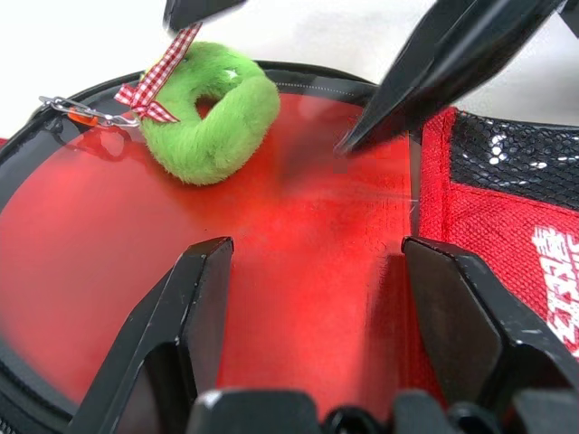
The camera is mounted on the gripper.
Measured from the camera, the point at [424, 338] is 9.1 centimetres away.
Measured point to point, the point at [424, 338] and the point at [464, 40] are 7.0 centimetres apart.
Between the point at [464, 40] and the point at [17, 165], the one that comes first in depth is the point at [464, 40].
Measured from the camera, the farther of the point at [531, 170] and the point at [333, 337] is the point at [531, 170].
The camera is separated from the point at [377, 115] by 8.5 centimetres.
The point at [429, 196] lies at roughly 11.8 centimetres from the camera.
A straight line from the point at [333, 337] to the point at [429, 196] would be 5.7 centimetres long.
